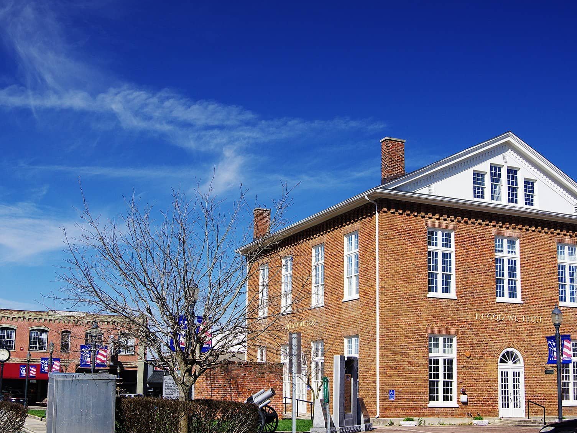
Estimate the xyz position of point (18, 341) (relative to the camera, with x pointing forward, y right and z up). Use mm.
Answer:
(60463, -21251, -9910)

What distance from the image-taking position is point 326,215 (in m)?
33.4

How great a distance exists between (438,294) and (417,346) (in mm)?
2324

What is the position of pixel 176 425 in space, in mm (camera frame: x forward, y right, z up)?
(13267, -1949, -3654)

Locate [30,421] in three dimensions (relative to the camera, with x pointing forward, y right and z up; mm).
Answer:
(32224, -10870, -8641)

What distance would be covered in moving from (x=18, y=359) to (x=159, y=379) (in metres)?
12.6

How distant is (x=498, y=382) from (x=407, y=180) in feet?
30.0

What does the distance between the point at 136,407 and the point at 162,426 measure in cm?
70

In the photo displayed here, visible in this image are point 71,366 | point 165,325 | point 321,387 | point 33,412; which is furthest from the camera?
point 71,366

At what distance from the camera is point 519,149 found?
33.3 meters

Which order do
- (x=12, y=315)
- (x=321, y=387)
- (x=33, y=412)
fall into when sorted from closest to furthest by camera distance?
1. (x=321, y=387)
2. (x=33, y=412)
3. (x=12, y=315)

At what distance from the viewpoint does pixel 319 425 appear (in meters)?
25.4

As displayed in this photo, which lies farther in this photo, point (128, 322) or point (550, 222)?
point (550, 222)

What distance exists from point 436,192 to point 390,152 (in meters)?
2.46

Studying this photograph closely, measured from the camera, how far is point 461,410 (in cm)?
2971

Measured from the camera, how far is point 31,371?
2274 inches

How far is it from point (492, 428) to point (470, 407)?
191cm

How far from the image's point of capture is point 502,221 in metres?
32.3

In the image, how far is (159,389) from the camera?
57.7 meters

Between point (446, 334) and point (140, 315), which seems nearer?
point (140, 315)

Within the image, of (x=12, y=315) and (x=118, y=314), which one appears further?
(x=12, y=315)

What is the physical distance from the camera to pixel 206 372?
31182 millimetres

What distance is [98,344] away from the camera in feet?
50.1
